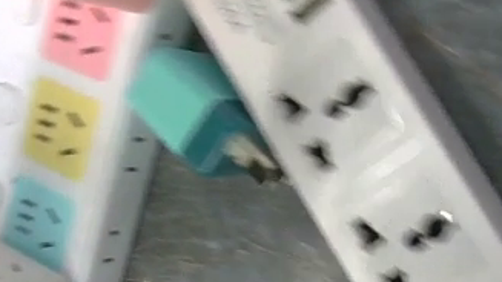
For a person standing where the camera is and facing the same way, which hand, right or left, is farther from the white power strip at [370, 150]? left
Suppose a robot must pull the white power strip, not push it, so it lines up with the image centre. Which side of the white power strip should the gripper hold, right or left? left
